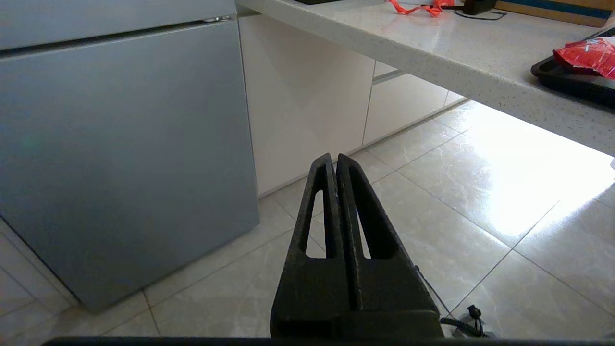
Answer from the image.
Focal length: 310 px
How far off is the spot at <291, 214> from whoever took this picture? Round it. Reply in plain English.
From the viewpoint of this photo, the spot at <291, 214> is 1.19 meters away.
